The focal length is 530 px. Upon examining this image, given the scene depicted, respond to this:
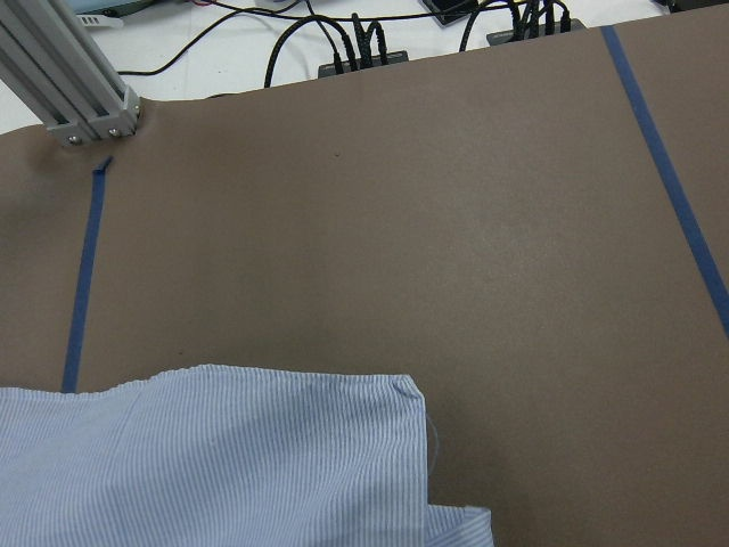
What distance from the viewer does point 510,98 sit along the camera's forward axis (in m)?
0.387

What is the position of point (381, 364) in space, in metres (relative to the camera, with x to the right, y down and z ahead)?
(0.009, 0.055, 0.313)

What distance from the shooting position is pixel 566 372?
0.296 metres

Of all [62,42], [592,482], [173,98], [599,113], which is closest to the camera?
[592,482]

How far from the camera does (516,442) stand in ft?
0.931

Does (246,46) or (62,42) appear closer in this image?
(62,42)

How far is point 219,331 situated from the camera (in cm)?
33.6

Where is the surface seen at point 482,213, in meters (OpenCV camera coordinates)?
(0.077, -0.038, 0.348)

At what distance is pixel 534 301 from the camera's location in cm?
31.7

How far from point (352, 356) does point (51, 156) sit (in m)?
0.301

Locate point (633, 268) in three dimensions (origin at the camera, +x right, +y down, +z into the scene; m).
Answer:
(0.162, -0.002, 0.318)

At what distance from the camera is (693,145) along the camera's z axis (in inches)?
13.72

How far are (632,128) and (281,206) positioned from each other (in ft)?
0.814

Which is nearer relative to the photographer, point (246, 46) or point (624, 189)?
point (624, 189)

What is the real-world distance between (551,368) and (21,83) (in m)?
0.396

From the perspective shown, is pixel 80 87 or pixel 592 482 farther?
pixel 80 87

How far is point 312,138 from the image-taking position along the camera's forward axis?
39.5 cm

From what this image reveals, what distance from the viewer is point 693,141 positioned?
0.350 meters

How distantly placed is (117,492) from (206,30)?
533mm

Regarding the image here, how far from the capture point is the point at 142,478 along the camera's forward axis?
11.37 inches

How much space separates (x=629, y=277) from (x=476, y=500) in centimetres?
15.9

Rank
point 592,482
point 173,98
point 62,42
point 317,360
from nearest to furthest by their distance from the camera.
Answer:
point 592,482 < point 317,360 < point 62,42 < point 173,98
